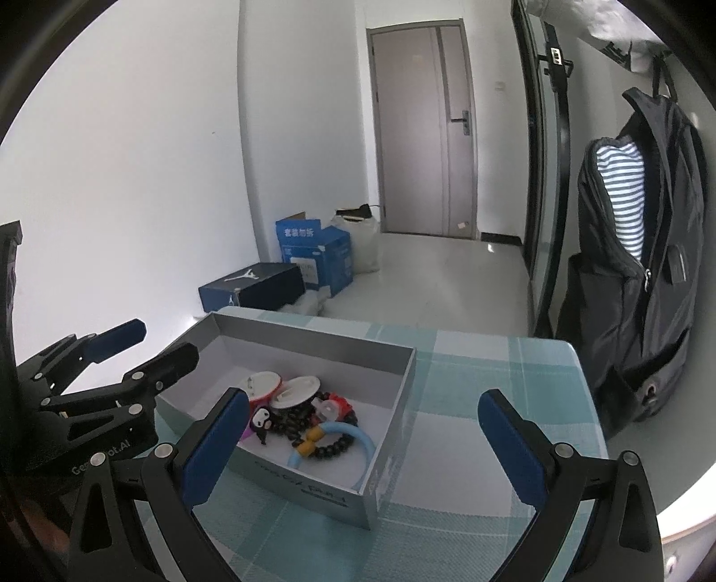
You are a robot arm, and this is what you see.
Distance, the red charm near [342, 404] to the dark shoe box near [251, 286]?
77.8 cm

What distance is the grey open box near [313, 485] from the camera at?
9.8 cm

Is the dark shoe box near [251, 286] more in the foreground than the teal checked cloth near [483, 381]? Yes or no?
no

How far away from the viewer does the red charm near [342, 404] sit?
18.4 cm

How far would I have to move to get from the teal checked cloth near [483, 381] to the spot at [383, 143] in a straight line?
234.4 cm

Tell me the distance between the grey open box near [313, 485] and the spot at [461, 301].
122.4 cm

From where this photo was taken, how far away is the spot at [318, 311]?
110.2 cm

The spot at [345, 501] and the spot at [383, 143]: which of them is farther from the lens?
the spot at [383, 143]

